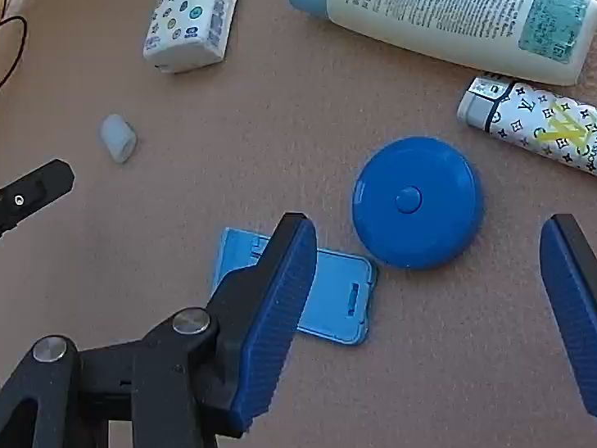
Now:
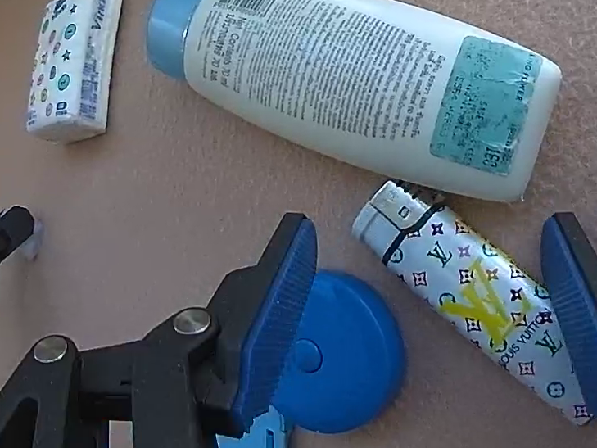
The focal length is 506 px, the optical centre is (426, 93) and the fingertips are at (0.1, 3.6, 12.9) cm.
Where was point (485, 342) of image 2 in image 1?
[574, 151]
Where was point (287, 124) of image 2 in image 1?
[413, 34]
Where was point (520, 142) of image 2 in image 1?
[576, 44]
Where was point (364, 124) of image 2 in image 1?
[474, 29]
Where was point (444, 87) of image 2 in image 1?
[529, 7]
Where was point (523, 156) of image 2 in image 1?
[577, 54]
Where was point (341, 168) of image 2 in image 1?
[445, 70]
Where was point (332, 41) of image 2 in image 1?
out of view
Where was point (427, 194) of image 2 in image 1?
[509, 80]
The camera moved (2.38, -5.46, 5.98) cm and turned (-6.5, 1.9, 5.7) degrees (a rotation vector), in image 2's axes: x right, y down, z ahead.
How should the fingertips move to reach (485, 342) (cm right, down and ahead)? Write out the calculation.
In image 1: (574, 151)
Lens distortion: too large to triangulate
Depth by eye ≈ 11.0 cm
Right of the camera ≈ 1.4 cm
Down from the camera ≈ 6.0 cm
Offset = (right, down, depth) − fingertips = (1.4, 6.0, 11.0) − (0.1, 3.6, 12.9) = (1.3, 2.4, -1.9) cm
Is that point where the fingertips would close? maybe
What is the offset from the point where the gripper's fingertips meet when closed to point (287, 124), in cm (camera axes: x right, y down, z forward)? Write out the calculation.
In image 1: (413, 34)
Lens distortion: small
With the camera's turn undone = (413, 34) rotated by (6.5, -1.9, -5.7) degrees = (387, -23)
Disparity in y = -23 − 124 = -147 px
Pixels from centre = -23 − 93 = -116 px
Depth = (focal length × move down − pixels from centre × move ahead) ÷ disparity = (506 × (-5.46) − (-116) × 5.98) ÷ (-147) = (-2762.76 − (-693.68)) ÷ (-147) = -2069.08 ÷ (-147) = 14.1 cm
Right of the camera = (x − centre x) × depth ÷ focal length = (287 − 426) × 14.1 ÷ 506 = -3.9 cm
Down from the camera = (y − centre y) × depth ÷ focal length = (124 − 93) × 14.1 ÷ 506 = 0.9 cm
Offset = (right, down, depth) − fingertips = (-3.9, 0.9, 14.1) − (0.1, 3.6, 12.9) = (-4.0, -2.7, 1.2) cm
Is that point where the fingertips would close? no
